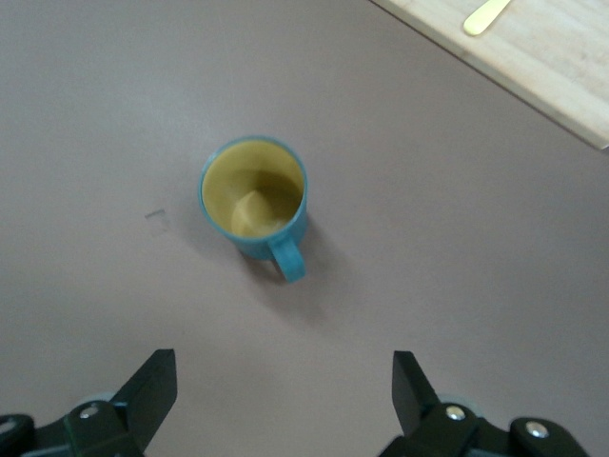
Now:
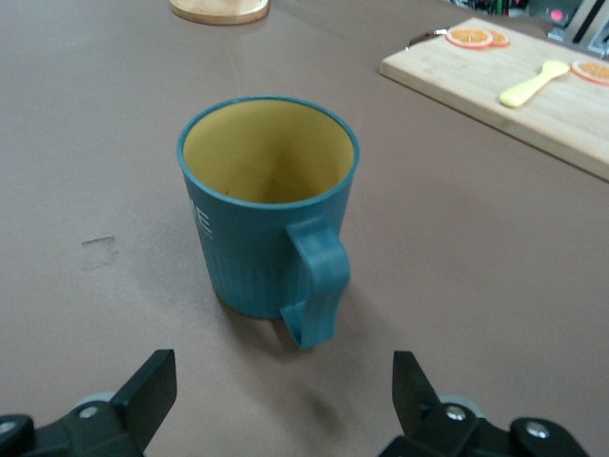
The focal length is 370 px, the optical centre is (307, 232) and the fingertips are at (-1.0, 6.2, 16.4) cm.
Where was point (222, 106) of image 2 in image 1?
[221, 150]
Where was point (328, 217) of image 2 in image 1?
[291, 233]
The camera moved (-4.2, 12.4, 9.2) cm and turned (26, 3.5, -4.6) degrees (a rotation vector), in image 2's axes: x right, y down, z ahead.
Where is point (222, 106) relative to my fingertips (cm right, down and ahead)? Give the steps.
Match in image 1: (221, 150)
Lens distortion: small
Without the rotation = (221, 150) rotated by (-26, -3.5, 4.6) degrees = (197, 313)
Parallax in y = 313 - 106 = 207 px
Pixels from centre = 313 - 232 = 81 px
Depth = (focal length × move down - pixels from centre × move ahead) / parallax = (370 × 12.4 - 81 × 9.2) / 207 = (4588 - 745.2) / 207 = 3842.8 / 207 = 18.6 cm
Right of the camera = (x - centre x) × depth / focal length = (222 - 307) × 18.6 / 370 = -4.3 cm
Down from the camera = (y - centre y) × depth / focal length = (106 - 232) × 18.6 / 370 = -6.3 cm
From the fingertips = (right, down, depth) - fingertips = (-4.3, -6.3, 18.6) - (-1.0, 6.2, 16.4) = (-3.3, -12.5, 2.2) cm
Between the fingers? no
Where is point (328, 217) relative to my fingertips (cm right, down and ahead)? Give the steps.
Match in image 1: (291, 233)
Lens distortion: small
Without the rotation = (291, 233) rotated by (-26, -3.5, 4.6) degrees = (257, 411)
Parallax in y = 411 - 217 = 194 px
Pixels from centre = 411 - 232 = 179 px
Depth = (focal length × move down - pixels from centre × move ahead) / parallax = (370 × 12.4 - 179 × 9.2) / 194 = (4588 - 1646.8) / 194 = 2941.2 / 194 = 15.2 cm
Right of the camera = (x - centre x) × depth / focal length = (328 - 307) × 15.2 / 370 = 0.9 cm
Down from the camera = (y - centre y) × depth / focal length = (217 - 232) × 15.2 / 370 = -0.6 cm
From the fingertips = (right, down, depth) - fingertips = (0.9, -0.6, 15.2) - (-1.0, 6.2, 16.4) = (1.9, -6.8, -1.2) cm
Between the fingers? no
